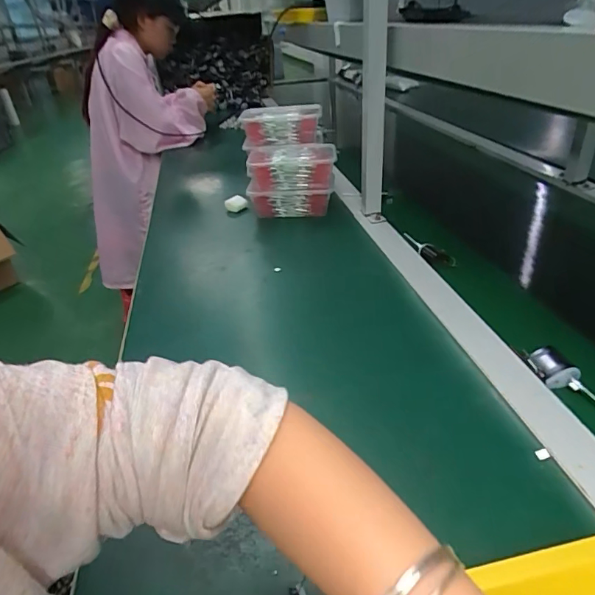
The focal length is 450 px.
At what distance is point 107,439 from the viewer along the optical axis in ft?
0.677

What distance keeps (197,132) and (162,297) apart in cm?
51.3

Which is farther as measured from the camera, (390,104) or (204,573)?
(390,104)

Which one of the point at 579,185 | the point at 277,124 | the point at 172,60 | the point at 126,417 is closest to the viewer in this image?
the point at 126,417

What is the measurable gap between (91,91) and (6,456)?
4.168ft

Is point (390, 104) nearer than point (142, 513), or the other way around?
point (142, 513)

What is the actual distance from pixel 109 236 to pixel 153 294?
24.21 inches

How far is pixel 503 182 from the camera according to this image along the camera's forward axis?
4.278ft

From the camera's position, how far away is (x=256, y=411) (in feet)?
0.760

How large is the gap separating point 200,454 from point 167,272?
799mm

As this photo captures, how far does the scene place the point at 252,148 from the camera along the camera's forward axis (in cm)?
86.0

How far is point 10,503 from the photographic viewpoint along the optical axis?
19.6 cm

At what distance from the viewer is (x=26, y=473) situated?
0.193 metres

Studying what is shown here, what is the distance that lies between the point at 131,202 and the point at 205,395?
1.251 m

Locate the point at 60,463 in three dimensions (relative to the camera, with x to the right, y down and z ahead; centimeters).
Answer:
(-10.5, 7.4, 19.8)

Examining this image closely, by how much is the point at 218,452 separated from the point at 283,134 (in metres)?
0.717

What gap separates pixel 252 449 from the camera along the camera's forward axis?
0.717 ft

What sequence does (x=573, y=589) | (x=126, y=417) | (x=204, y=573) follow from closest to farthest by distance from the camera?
(x=126, y=417), (x=573, y=589), (x=204, y=573)

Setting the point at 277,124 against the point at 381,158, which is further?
the point at 381,158

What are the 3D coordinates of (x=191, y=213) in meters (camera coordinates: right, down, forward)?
(-0.246, -0.193, 1.032)

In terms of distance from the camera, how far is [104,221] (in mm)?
1472

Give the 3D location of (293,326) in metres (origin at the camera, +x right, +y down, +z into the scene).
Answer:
(-0.008, 0.055, 0.852)

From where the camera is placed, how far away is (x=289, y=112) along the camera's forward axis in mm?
836
